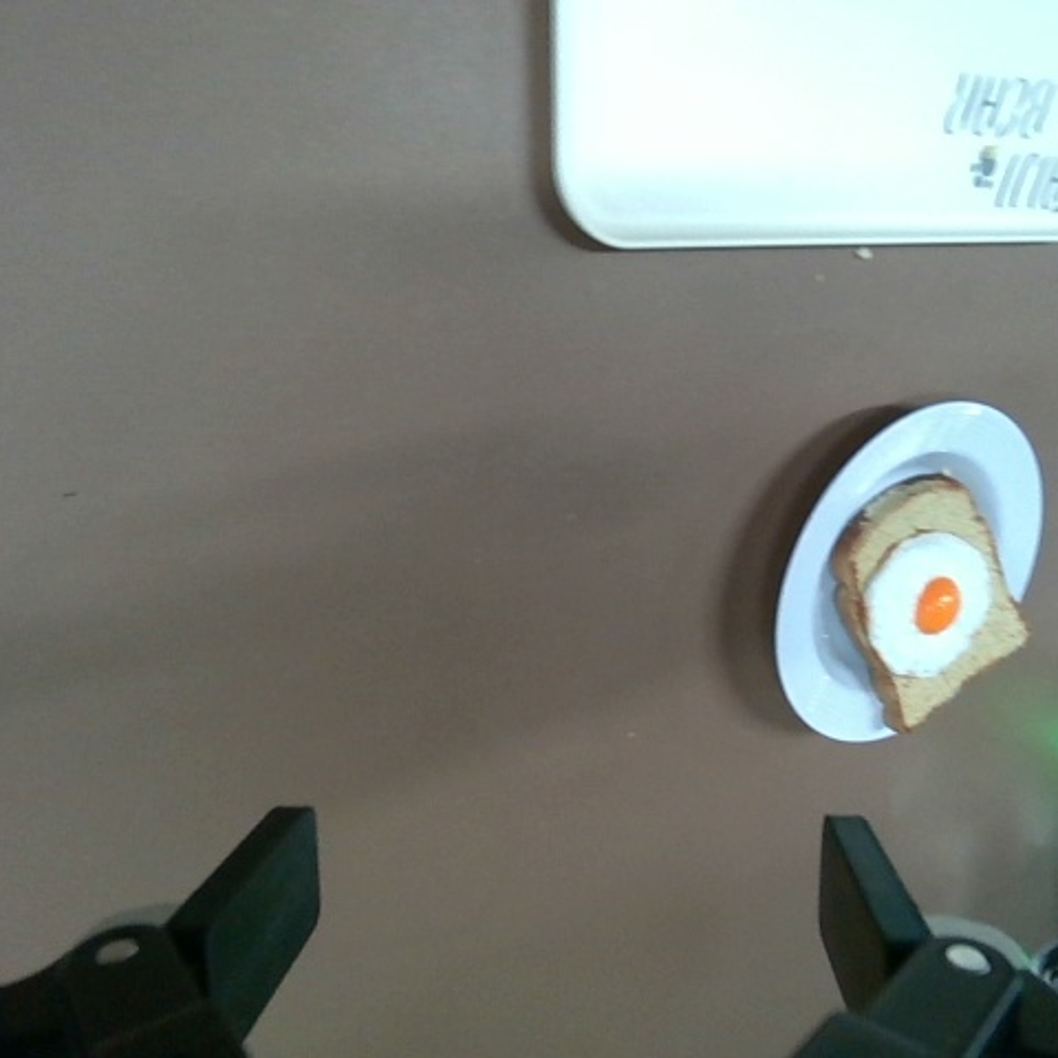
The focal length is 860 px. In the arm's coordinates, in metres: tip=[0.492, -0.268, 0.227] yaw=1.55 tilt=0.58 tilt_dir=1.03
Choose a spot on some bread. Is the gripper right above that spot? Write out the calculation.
Bread: at (922, 505)
Spot straight below the gripper: (320, 517)
Error right in the picture ≈ 0.336 m
Error up in the picture ≈ -0.049 m
Picture right, in the arm's axes = (cos(yaw), sin(yaw)) = (cos(1.55), sin(1.55)) = (0.021, 1.000)
Picture up, in the arm's axes = (-sin(yaw), cos(yaw)) = (-1.000, 0.021)
Move = error right * picture right + error up * picture up = 0.336 * (0.021, 1.000) + (-0.049) * (-1.000, 0.021) = (0.056, 0.335) m
Target = tip + move = (0.492, -0.268) + (0.056, 0.335) = (0.548, 0.067) m
Distance to move = sqrt(0.056^2 + 0.335^2) = 0.340 m
Lined up (within 0.02 m)? 0.340 >= 0.02, so no
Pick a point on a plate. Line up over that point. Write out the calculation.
Plate: at (717, 122)
Spot straight below the gripper: (320, 517)
Error right in the picture ≈ 0.193 m
Error up in the picture ≈ 0.155 m
Picture right, in the arm's axes = (cos(yaw), sin(yaw)) = (cos(1.55), sin(1.55)) = (0.021, 1.000)
Picture up, in the arm's axes = (-sin(yaw), cos(yaw)) = (-1.000, 0.021)
Move = error right * picture right + error up * picture up = 0.193 * (0.021, 1.000) + 0.155 * (-1.000, 0.021) = (-0.151, 0.196) m
Target = tip + move = (0.492, -0.268) + (-0.151, 0.196) = (0.341, -0.072) m
Distance to move = sqrt((-0.151)^2 + 0.196^2) = 0.247 m
Lined up already (within 0.02 m)? 0.247 >= 0.02, so no
